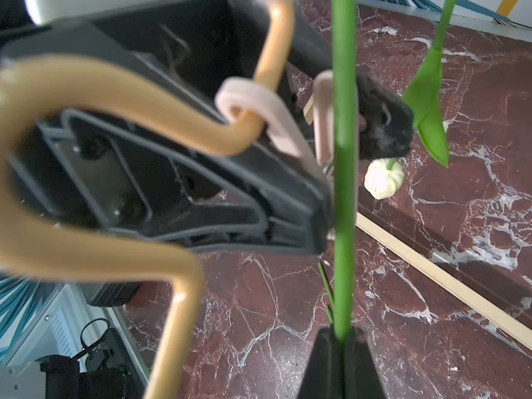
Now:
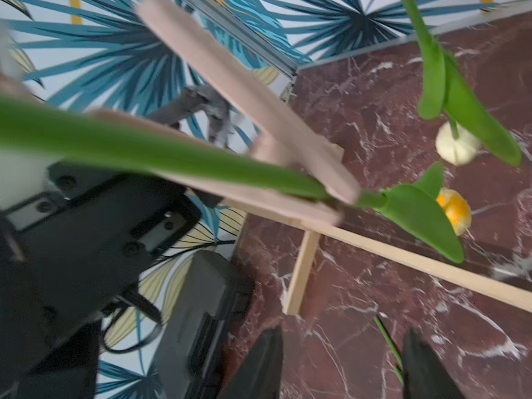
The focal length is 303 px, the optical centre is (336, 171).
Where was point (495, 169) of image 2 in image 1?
[459, 172]
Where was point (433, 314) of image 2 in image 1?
[371, 274]
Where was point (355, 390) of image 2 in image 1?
[285, 317]
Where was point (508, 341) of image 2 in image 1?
[426, 309]
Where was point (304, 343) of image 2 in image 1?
[242, 266]
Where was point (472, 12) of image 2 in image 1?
[486, 17]
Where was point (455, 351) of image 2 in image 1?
[381, 307]
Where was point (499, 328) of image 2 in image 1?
[422, 298]
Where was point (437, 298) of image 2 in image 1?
[379, 262]
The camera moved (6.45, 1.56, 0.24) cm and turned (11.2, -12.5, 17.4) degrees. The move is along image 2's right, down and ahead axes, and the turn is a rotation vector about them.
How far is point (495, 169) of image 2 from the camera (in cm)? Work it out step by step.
Match in image 1: (459, 172)
Lens distortion: small
Corrected for the turn = (459, 172) rotated by (-11.2, 12.5, -17.4) degrees = (549, 182)
Shift in x = 549 - 495 = 54 px
Pixels from centre = 549 - 336 = 213 px
Depth = (focal length × move right - pixels from centre × move ahead) / shift = (303 × 6.45 - 213 × 0.24) / 54 = (1954.35 - 51.12) / 54 = 1903.23 / 54 = 35.2 cm
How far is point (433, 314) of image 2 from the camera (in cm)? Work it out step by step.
Match in image 1: (371, 274)
Lens distortion: small, but non-square pixels can throw off triangulation
Estimated depth ≈ 34.5 cm
